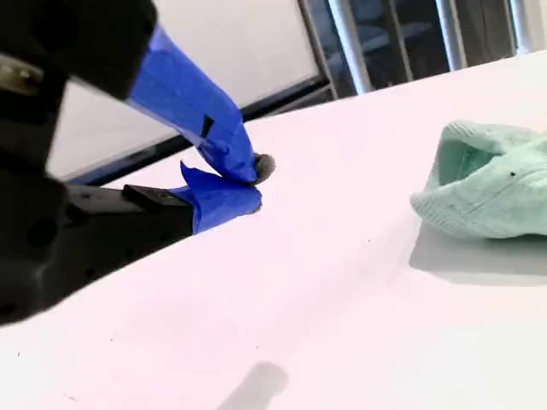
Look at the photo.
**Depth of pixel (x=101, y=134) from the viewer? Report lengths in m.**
0.761 metres

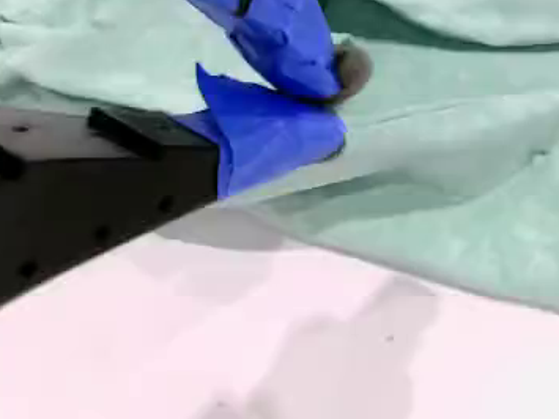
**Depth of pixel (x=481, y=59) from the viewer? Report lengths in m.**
0.187 metres

